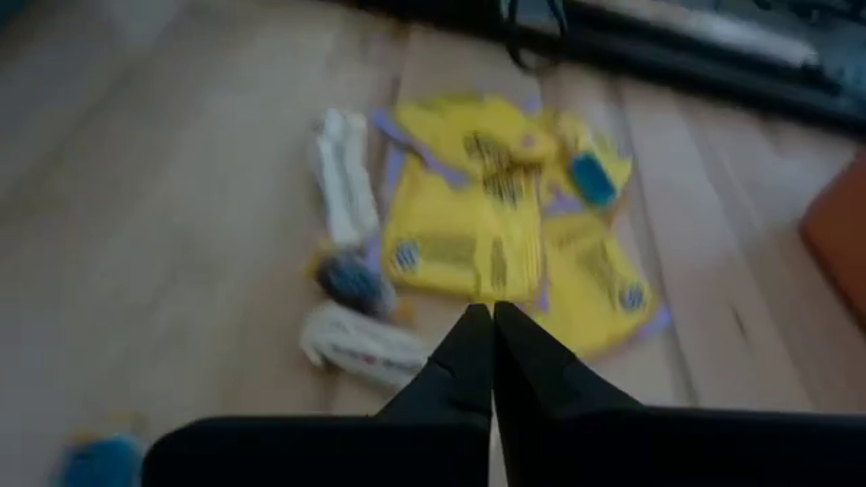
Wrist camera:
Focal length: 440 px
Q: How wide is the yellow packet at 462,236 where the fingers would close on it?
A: Approximately 6.9 cm.
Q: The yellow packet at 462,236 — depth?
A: Approximately 19.0 cm.
